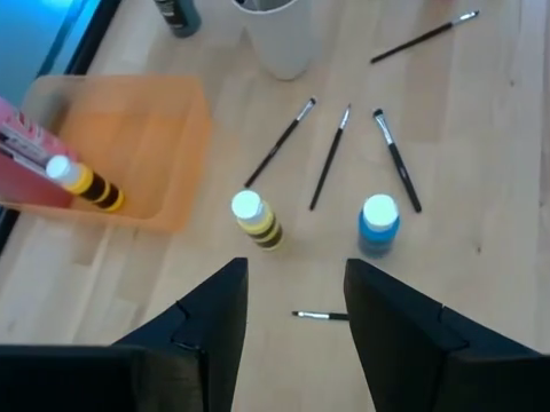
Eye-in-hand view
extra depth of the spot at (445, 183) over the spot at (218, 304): 323 millimetres
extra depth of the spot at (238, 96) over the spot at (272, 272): 94 millimetres
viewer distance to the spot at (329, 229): 404 millimetres
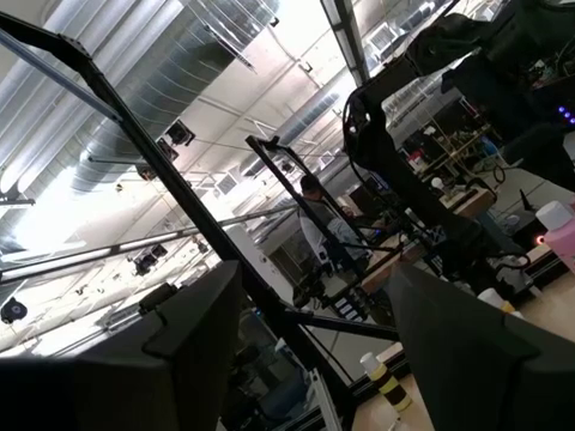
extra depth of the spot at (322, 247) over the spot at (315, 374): 1829 millimetres
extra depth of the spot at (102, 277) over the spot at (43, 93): 2739 millimetres
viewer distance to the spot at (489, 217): 1972 millimetres
